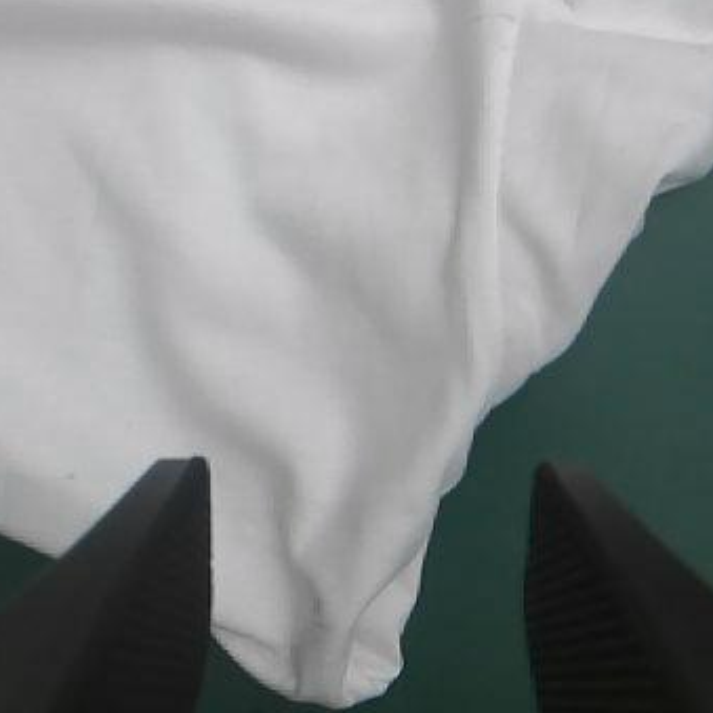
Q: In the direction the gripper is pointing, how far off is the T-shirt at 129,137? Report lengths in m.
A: About 0.192 metres
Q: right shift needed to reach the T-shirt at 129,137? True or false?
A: False
